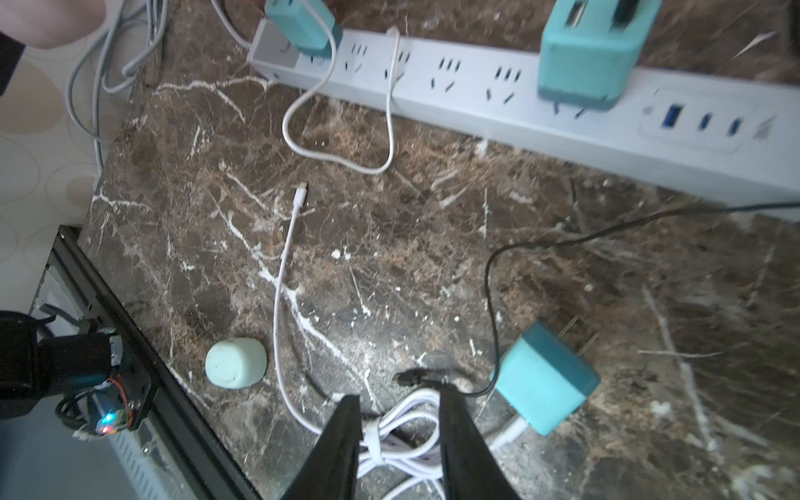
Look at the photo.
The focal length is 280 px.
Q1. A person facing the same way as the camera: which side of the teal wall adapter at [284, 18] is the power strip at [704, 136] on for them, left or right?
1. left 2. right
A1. 2. right

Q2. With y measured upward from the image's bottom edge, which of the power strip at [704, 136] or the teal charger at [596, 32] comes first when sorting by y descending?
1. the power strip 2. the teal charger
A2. 2. the teal charger

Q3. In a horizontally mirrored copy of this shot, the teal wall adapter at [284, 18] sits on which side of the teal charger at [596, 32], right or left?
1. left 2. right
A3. 2. right

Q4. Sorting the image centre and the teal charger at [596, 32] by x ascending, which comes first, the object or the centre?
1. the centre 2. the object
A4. 1. the centre

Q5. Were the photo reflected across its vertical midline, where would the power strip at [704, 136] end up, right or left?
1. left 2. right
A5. 1. left

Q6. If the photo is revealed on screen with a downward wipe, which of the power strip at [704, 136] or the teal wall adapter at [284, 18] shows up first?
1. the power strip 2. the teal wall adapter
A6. 2. the teal wall adapter

